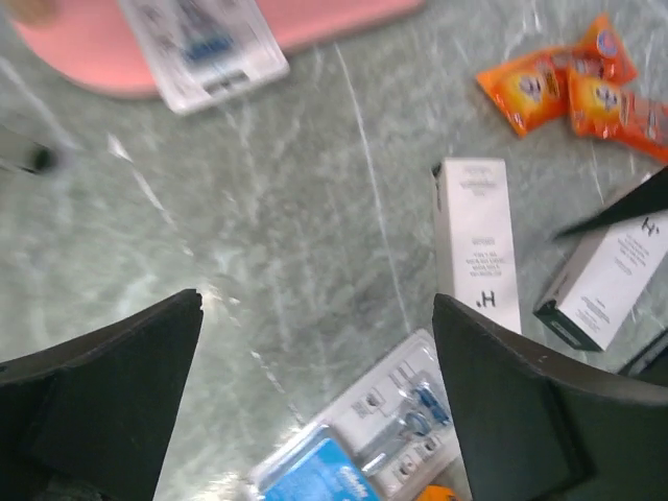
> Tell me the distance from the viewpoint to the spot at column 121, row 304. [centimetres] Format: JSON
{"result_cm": 32.7}
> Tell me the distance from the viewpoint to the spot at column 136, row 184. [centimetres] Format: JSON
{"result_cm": 34.1}
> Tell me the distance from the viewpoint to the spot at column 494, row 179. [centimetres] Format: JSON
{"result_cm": 35.2}
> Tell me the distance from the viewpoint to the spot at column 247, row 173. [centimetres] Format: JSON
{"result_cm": 35.6}
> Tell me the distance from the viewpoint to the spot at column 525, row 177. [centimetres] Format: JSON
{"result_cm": 39.5}
